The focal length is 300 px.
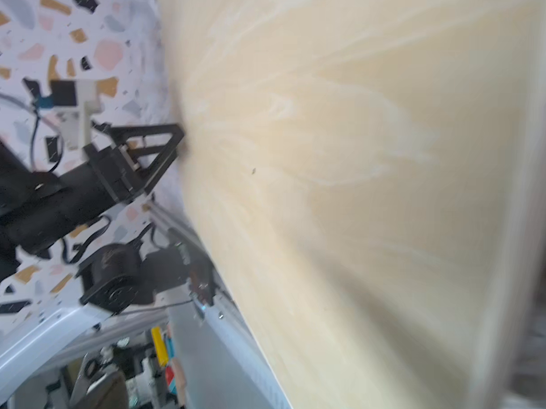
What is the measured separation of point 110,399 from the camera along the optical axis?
0.274ft

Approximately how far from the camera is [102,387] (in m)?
0.08

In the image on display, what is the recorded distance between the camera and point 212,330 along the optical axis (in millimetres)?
480

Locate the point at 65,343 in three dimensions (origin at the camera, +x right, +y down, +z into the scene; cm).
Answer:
(-28.5, 18.0, 41.1)

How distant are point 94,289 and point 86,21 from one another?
0.54 m

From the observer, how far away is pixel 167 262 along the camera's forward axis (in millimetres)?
481

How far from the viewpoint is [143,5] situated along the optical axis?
47.8 cm

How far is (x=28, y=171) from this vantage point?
1.006 ft

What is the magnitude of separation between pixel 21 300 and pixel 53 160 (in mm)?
294

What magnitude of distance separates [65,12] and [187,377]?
31.17 inches

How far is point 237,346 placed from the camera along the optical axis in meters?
0.39

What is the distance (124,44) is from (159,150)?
475 mm

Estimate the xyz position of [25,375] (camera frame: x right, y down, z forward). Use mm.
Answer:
(-332, 216, 400)

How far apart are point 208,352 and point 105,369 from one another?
0.88 meters

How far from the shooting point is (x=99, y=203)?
34.3 centimetres

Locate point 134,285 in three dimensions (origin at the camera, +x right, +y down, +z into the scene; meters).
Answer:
(-0.198, 0.109, 0.429)

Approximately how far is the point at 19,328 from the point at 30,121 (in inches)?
16.33

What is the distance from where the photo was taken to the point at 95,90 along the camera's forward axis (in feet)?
1.17

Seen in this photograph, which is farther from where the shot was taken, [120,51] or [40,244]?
[120,51]
